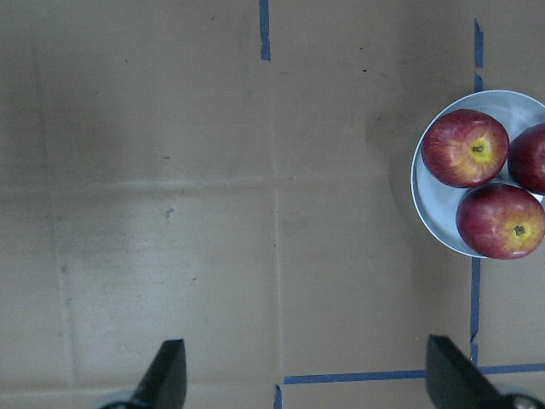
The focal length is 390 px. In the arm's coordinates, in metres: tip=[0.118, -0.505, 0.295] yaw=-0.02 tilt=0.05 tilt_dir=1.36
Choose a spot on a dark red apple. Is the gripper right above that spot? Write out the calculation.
Dark red apple: pixel (526, 149)
Going straight down, the gripper lands at: (283, 244)
Gap right in the image ~ 0.246 m
Gap up in the image ~ 0.098 m
Image right, in the arm's axes = (cos(yaw), sin(yaw)) = (cos(-0.02), sin(-0.02)) = (1.000, -0.020)
Image up, in the arm's axes = (-sin(yaw), cos(yaw)) = (0.020, 1.000)
Move = gap right * image right + gap up * image up = 0.246 * (1.000, -0.020) + 0.098 * (0.020, 1.000) = (0.248, 0.093) m
New position = tip + move = (0.118, -0.505) + (0.248, 0.093) = (0.366, -0.412) m
Distance to move = sqrt(0.248**2 + 0.093**2) = 0.265 m
Lined up (within 0.02 m)? 0.265 >= 0.02, so no
